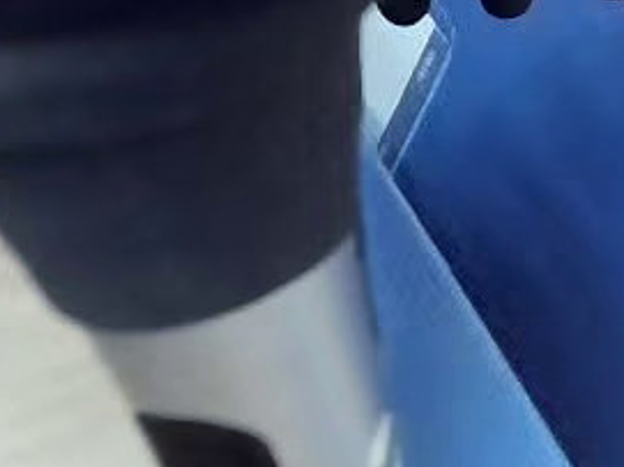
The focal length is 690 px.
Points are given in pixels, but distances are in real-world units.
I'm wondering how far the spot at pixel x=312, y=125 is from the spot at pixel x=491, y=378. Answer: 7.3 centimeters
I'm wondering how far the spot at pixel x=288, y=350 is from the spot at pixel x=263, y=265. Answer: 1.3 centimeters
I'm wondering how far the spot at pixel x=431, y=353 is from the spot at pixel x=166, y=74. Answer: 8.6 centimeters
Looking at this photo, what's the depth of the spot at pixel x=288, y=350? Answer: 7.6 centimeters
Which lies at a shorter distance from the camera: the spot at pixel x=431, y=353 or the spot at pixel x=335, y=81? Answer: the spot at pixel x=335, y=81
distance camera the spot at pixel x=312, y=125 Answer: 6.2 centimeters
